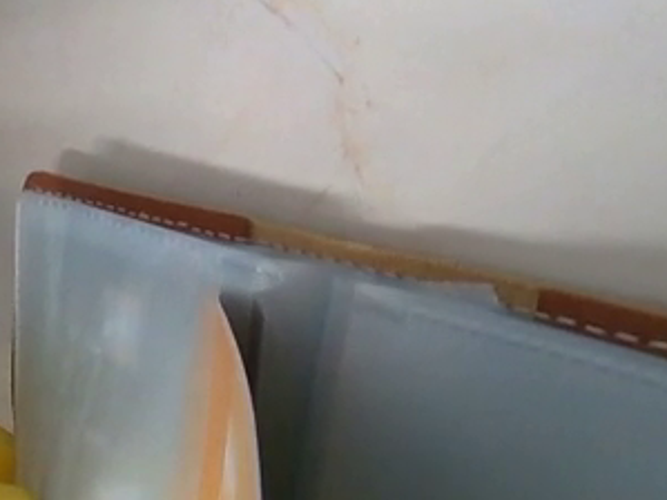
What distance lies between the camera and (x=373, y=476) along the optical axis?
0.333 ft

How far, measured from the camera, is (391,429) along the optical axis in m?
0.10

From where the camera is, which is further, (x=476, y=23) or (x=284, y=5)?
(x=284, y=5)

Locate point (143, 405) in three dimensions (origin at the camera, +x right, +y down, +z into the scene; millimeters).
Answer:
(-27, 22, 122)

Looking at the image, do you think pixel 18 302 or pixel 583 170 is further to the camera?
pixel 18 302

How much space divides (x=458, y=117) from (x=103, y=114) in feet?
0.24

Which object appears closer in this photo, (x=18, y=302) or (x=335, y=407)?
(x=335, y=407)

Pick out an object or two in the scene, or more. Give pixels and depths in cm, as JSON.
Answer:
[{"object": "tan credit card", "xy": [235, 460], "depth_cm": 10.1}]

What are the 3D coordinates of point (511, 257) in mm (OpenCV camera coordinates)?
(19, 1, 98)

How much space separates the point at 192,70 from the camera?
13.7 cm

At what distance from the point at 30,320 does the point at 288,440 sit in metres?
0.06

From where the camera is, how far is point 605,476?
83mm

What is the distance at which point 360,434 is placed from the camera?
10.3 cm

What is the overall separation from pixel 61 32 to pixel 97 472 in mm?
83

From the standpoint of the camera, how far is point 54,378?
0.14 m

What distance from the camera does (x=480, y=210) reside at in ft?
0.33

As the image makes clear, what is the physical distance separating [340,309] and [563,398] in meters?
0.03

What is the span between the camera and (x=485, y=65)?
102 mm
